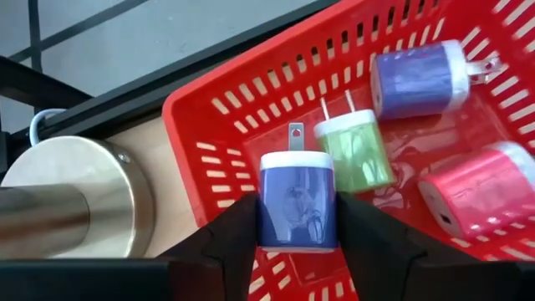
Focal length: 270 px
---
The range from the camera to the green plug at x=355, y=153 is 114 mm.
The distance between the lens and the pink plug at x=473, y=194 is 98 mm.
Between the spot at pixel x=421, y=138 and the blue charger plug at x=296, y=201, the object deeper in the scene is the spot at pixel x=421, y=138.
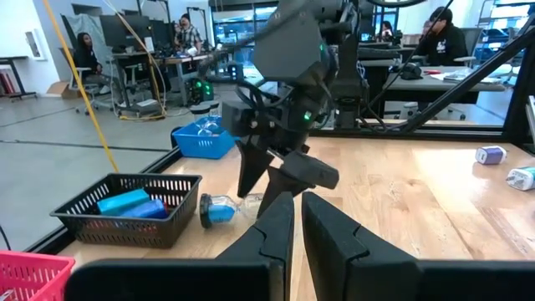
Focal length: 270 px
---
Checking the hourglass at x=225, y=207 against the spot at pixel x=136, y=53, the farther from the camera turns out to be the spot at pixel x=136, y=53.
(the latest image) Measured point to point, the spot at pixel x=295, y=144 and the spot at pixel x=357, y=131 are 405 mm apart.
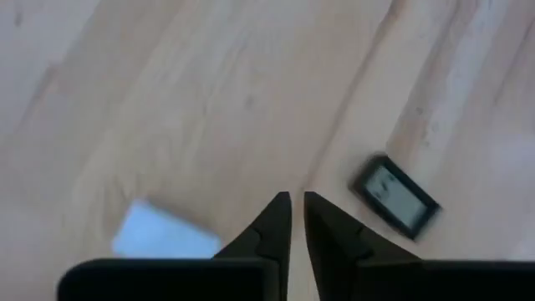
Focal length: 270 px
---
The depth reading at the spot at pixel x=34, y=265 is 172 mm.
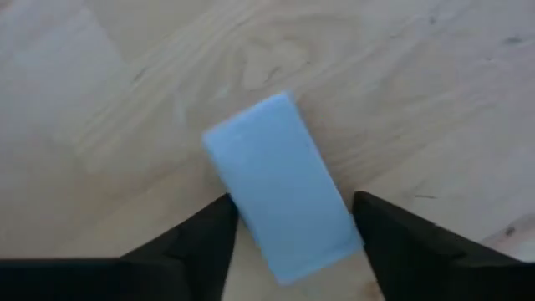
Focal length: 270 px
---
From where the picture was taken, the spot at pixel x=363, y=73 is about 107 mm away.
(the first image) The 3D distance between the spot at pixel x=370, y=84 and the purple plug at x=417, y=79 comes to 28 mm.
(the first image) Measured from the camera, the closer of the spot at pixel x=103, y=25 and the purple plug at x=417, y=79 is the purple plug at x=417, y=79.
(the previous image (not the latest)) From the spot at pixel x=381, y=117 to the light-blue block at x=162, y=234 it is 179 mm.
